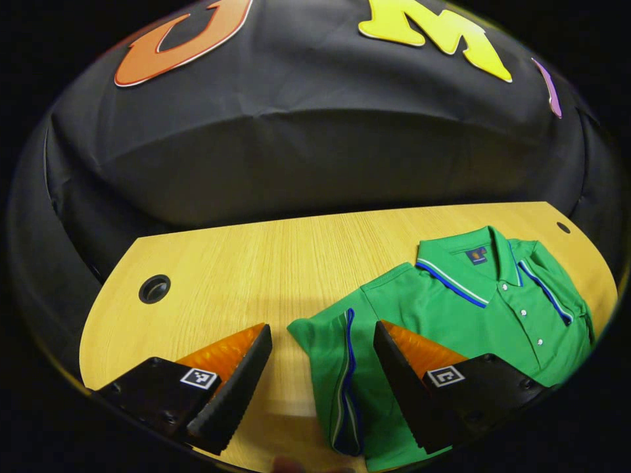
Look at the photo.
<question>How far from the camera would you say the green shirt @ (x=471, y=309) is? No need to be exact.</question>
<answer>15 cm</answer>
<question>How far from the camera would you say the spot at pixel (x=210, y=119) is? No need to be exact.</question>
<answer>21 cm</answer>
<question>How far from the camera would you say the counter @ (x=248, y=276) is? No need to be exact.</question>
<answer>22 cm</answer>
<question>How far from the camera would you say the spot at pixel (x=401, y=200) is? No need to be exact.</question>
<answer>32 cm</answer>
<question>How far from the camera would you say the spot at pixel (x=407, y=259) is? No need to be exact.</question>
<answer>23 cm</answer>
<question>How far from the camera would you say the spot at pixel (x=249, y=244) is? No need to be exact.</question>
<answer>27 cm</answer>
